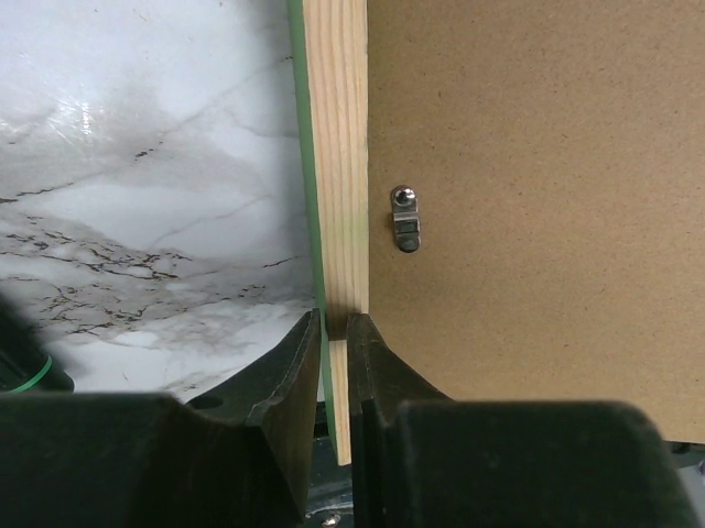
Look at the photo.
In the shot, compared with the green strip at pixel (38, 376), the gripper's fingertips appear higher.
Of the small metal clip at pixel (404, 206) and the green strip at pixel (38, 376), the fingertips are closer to the small metal clip.
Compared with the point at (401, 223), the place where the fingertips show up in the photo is lower.
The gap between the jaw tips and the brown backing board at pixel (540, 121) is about 3.7 in.
